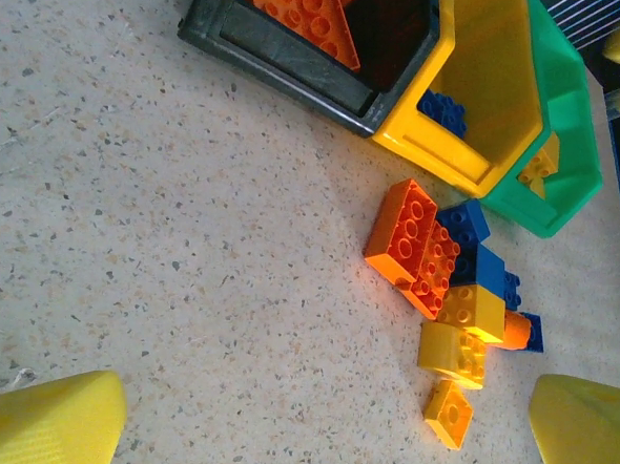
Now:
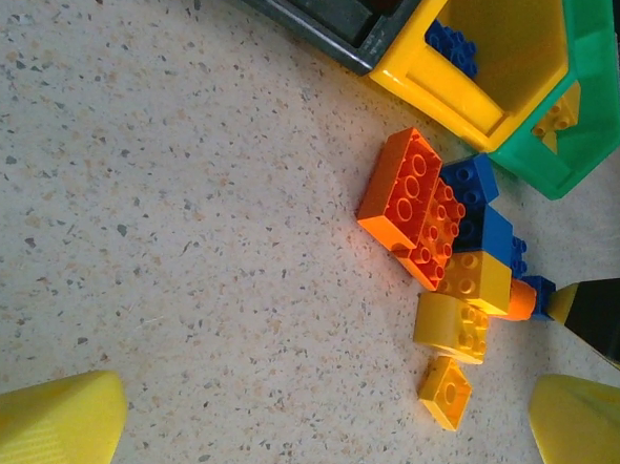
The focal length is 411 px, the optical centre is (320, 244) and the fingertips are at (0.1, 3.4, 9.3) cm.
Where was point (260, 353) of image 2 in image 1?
[284, 371]
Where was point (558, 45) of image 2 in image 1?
[533, 106]
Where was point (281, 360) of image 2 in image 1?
[301, 377]
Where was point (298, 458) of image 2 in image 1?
out of view
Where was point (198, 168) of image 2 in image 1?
[233, 216]
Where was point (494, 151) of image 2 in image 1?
[484, 197]
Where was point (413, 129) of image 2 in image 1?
[411, 180]
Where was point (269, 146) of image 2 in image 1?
[290, 197]
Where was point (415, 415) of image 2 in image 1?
[421, 434]
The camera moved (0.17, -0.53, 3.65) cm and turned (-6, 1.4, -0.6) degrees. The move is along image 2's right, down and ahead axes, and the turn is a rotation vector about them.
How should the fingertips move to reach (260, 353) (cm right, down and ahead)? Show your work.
Same point in image 1: (284, 371)
Lens distortion: small
Without the rotation = (284, 371) rotated by (6, -1.4, 0.6) degrees = (274, 325)
Parallax in y = 325 - 353 = -28 px
Pixels from centre = 325 - 244 = 81 px
Depth = (focal length * move down - pixels from centre * move ahead) / parallax = (411 * (-0.53) - 81 * 3.65) / (-28) = (-217.83 - 295.65) / (-28) = -513.48 / (-28) = 18.3 cm
Right of the camera = (x - centre x) * depth / focal length = (260 - 320) * 18.3 / 411 = -2.7 cm
Down from the camera = (y - centre y) * depth / focal length = (353 - 244) * 18.3 / 411 = 4.9 cm
From the fingertips = (right, down, depth) - fingertips = (-2.7, 4.9, 18.3) - (0.1, 3.4, 9.3) = (-2.8, 1.5, 9.0) cm
Between the fingers? no
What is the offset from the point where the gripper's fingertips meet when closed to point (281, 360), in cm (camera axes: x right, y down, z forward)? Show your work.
Same point in image 1: (301, 377)
Lens distortion: small
Without the rotation = (301, 377) rotated by (6, -1.4, 0.6) degrees = (290, 331)
Parallax in y = 331 - 360 = -29 px
Pixels from centre = 331 - 244 = 87 px
Depth = (focal length * move down - pixels from centre * move ahead) / parallax = (411 * (-0.53) - 87 * 3.65) / (-29) = (-217.83 - 317.55) / (-29) = -535.38 / (-29) = 18.5 cm
Right of the camera = (x - centre x) * depth / focal length = (281 - 320) * 18.5 / 411 = -1.8 cm
Down from the camera = (y - centre y) * depth / focal length = (360 - 244) * 18.5 / 411 = 5.2 cm
From the fingertips = (right, down, depth) - fingertips = (-1.8, 5.2, 18.5) - (0.1, 3.4, 9.3) = (-1.9, 1.8, 9.2) cm
Between the fingers? no
